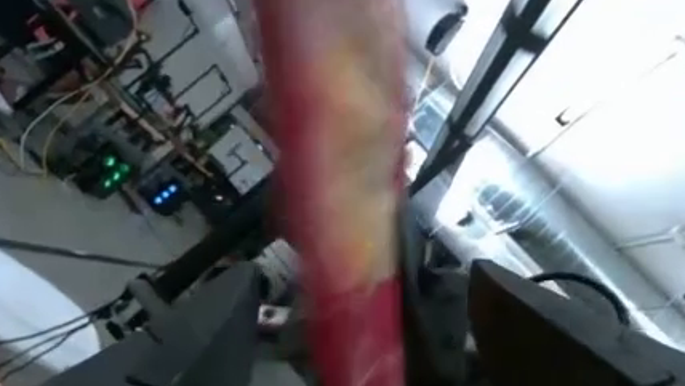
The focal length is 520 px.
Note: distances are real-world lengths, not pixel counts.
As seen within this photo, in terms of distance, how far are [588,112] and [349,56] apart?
3.405m

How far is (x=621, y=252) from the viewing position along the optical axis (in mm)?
3701

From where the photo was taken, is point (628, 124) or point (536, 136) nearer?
point (628, 124)

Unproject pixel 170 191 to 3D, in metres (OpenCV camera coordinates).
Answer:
(-1.619, -0.013, 4.786)

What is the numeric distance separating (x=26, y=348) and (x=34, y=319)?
0.106m

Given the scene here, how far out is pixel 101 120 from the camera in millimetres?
4411

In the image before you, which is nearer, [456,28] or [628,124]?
[628,124]

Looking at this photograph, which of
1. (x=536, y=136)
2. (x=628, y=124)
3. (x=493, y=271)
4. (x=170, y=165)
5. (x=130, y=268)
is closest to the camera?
(x=493, y=271)

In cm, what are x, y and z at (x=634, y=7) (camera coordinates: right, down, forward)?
(134.2, -85.5, 245.2)

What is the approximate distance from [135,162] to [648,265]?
4.156 meters

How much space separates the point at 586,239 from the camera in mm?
3738

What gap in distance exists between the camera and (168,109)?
15.429 feet

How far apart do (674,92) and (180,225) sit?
408.5cm

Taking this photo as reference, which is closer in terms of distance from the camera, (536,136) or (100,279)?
(100,279)

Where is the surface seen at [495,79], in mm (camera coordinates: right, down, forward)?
(658, -491, 2286)

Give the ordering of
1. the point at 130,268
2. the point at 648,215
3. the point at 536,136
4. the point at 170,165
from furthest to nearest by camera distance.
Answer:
the point at 170,165 → the point at 130,268 → the point at 536,136 → the point at 648,215

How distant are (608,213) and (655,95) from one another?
1151mm

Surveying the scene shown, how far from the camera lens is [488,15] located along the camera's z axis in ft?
10.498

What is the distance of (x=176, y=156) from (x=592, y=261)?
355.6 cm

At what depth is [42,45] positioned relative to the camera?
4.219 meters

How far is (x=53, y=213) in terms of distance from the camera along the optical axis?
357.1 cm

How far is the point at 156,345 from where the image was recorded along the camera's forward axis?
68 millimetres

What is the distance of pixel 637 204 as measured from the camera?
131.47 inches
